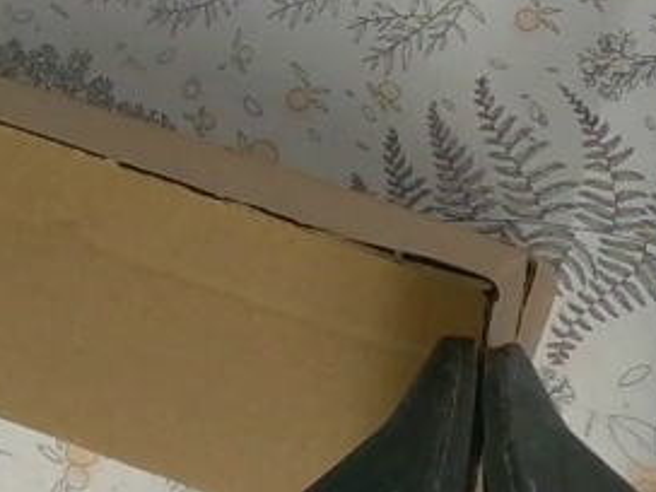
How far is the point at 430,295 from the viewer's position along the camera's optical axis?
181 millimetres

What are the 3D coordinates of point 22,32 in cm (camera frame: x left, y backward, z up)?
(11.4, -41.6, 8.1)

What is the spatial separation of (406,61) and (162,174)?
19.6 centimetres

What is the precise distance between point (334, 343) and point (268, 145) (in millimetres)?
211

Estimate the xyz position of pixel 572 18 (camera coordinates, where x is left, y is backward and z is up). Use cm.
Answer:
(-8.7, -36.2, 8.1)

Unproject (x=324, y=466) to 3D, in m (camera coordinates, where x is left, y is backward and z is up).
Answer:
(0.000, -0.193, -0.040)

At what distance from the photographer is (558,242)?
0.365 m

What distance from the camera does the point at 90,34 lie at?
1.343 feet

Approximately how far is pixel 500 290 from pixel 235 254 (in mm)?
50

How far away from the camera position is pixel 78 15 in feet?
1.345

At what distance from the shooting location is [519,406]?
0.366 feet

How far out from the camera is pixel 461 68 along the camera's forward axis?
37.3 centimetres

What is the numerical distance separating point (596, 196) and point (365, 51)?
99 mm

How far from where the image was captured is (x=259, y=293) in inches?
7.63

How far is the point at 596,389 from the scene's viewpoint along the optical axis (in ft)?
1.186

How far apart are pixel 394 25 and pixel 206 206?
20.3 centimetres

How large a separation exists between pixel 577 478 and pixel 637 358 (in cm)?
28.3

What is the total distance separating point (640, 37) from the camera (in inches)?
14.01
